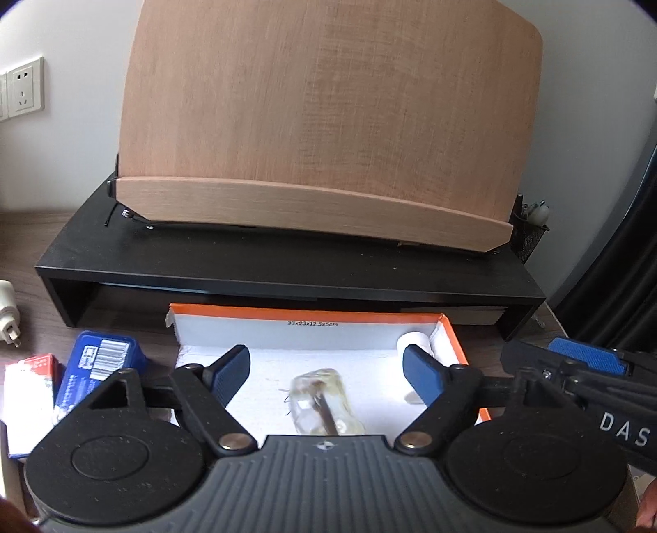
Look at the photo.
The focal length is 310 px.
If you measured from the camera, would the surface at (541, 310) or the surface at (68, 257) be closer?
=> That's the surface at (68, 257).
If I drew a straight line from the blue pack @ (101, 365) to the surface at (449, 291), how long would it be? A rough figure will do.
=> Roughly 28 centimetres in a straight line.
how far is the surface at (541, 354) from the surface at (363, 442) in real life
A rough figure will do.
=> Best guess: 11 centimetres.
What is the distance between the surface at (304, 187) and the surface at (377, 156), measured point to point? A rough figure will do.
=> Approximately 7 centimetres.
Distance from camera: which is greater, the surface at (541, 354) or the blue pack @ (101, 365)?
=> The blue pack @ (101, 365) is the farther one.
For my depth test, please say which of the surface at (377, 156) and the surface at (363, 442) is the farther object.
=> Looks like the surface at (377, 156).
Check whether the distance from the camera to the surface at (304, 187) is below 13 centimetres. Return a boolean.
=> False
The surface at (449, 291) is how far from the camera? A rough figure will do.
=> Approximately 24 centimetres.
